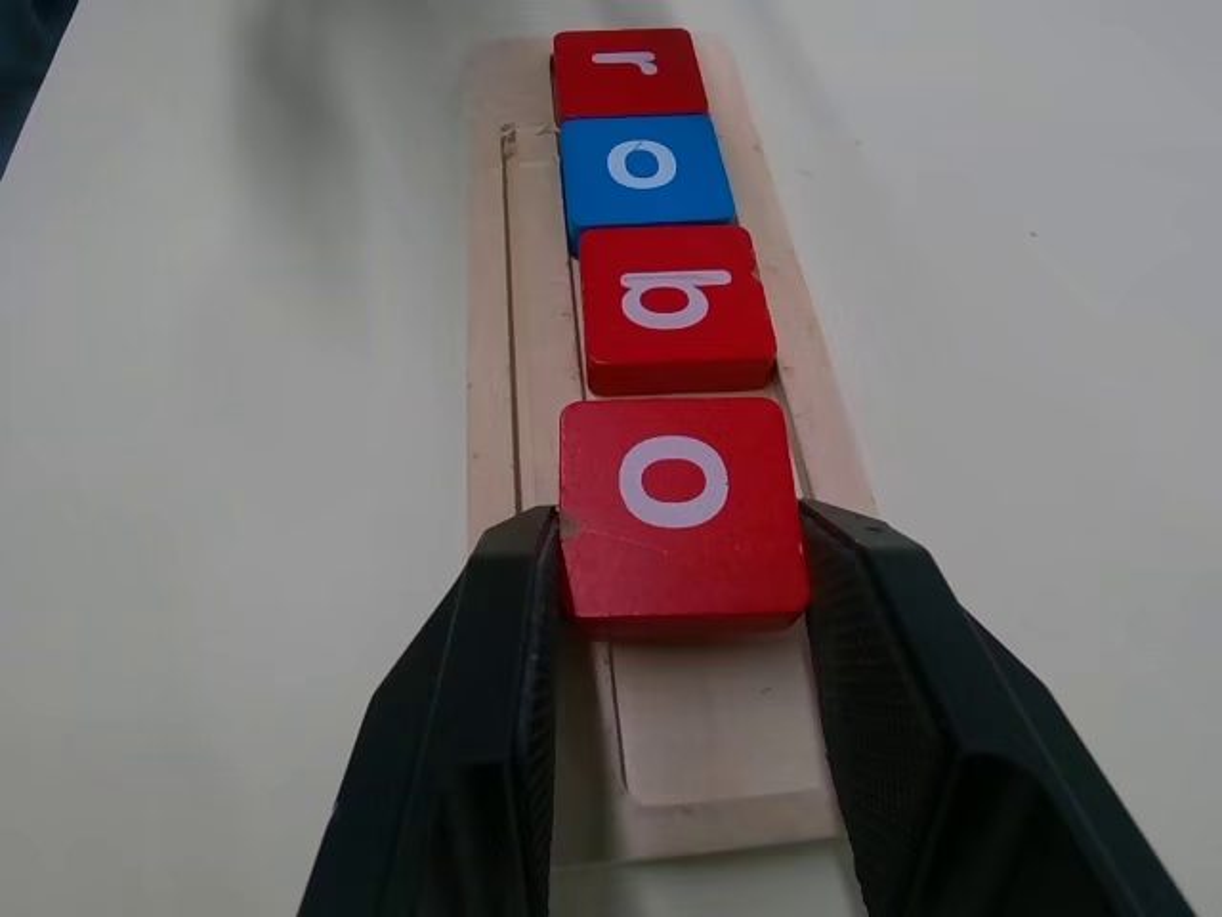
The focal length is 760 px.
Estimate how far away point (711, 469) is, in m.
0.098
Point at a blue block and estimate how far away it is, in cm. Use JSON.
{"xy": [634, 170], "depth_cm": 14.6}
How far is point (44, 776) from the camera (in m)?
0.102
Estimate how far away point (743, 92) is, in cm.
17.0
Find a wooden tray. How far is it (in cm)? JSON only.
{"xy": [690, 746], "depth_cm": 9.7}
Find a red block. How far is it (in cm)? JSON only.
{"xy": [680, 526], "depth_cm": 9.4}
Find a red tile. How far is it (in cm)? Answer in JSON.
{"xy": [631, 71], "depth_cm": 16.2}
